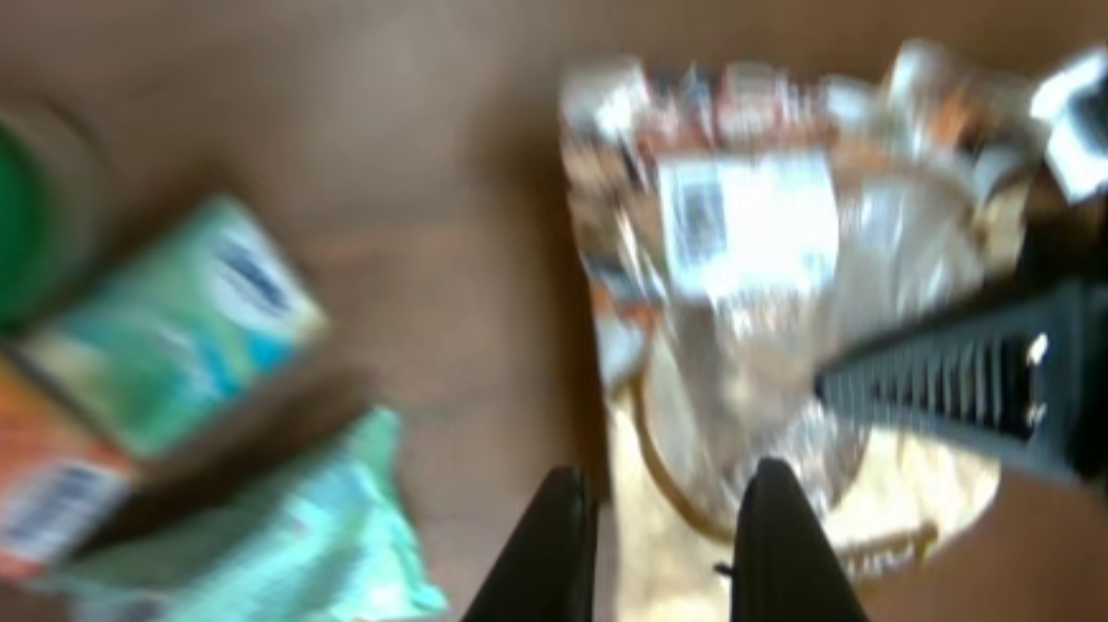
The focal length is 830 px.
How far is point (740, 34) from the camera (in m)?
0.347
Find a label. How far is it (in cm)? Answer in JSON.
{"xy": [773, 239], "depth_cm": 25.8}
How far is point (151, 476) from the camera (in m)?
0.288
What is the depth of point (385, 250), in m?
0.307
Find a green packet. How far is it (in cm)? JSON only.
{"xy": [202, 318], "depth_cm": 25.9}
